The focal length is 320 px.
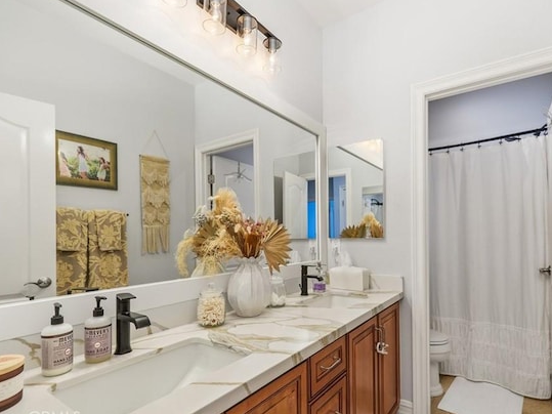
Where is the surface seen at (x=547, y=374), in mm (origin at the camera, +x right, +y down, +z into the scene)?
(1934, 1193, 2163)

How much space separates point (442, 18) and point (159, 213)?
2.00 metres

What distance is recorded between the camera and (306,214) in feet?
7.21

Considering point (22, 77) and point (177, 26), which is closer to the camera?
point (22, 77)

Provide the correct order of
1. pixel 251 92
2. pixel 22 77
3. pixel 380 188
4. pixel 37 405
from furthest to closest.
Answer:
pixel 380 188
pixel 251 92
pixel 22 77
pixel 37 405

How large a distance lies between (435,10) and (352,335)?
199cm

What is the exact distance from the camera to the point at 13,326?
90cm

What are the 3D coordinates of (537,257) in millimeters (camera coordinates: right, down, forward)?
(1967, 382, 2292)

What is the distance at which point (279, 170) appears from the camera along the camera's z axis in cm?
200

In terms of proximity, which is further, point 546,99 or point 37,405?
point 546,99

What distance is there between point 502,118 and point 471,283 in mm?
1431

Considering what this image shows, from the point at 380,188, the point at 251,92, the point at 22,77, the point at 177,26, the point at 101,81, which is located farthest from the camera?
the point at 380,188

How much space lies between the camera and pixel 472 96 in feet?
9.05

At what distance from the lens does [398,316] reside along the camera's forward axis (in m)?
1.98

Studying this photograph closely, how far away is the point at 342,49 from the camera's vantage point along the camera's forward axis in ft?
7.60

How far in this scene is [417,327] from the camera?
193 cm

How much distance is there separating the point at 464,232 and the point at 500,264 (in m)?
0.36

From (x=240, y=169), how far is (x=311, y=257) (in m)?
0.88

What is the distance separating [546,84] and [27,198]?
11.2ft

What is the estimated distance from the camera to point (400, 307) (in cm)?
200

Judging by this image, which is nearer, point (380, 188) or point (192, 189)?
point (192, 189)

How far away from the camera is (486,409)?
2026 mm

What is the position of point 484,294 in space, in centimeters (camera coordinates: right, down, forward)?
(169, 71, 249)
